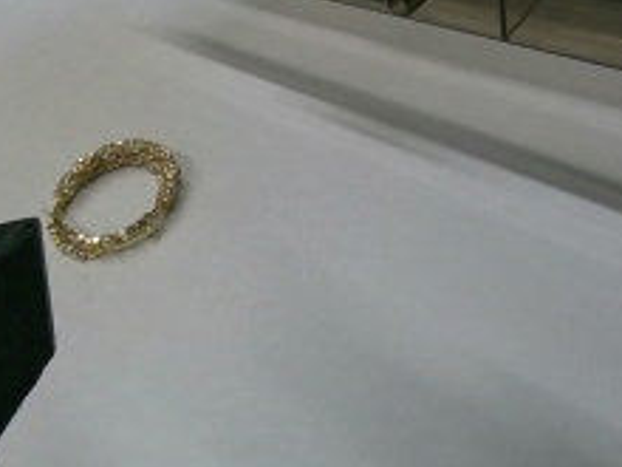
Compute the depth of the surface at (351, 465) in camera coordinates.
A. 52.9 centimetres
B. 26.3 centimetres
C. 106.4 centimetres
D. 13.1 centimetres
D
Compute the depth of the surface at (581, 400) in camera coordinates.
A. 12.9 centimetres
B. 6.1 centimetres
A
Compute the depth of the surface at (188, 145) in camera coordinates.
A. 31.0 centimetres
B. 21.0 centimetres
B
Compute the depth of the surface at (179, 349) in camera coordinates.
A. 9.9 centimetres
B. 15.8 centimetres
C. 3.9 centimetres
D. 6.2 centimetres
B
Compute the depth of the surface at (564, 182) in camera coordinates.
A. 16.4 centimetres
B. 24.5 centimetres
A
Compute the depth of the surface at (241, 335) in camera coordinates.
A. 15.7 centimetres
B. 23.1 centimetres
A
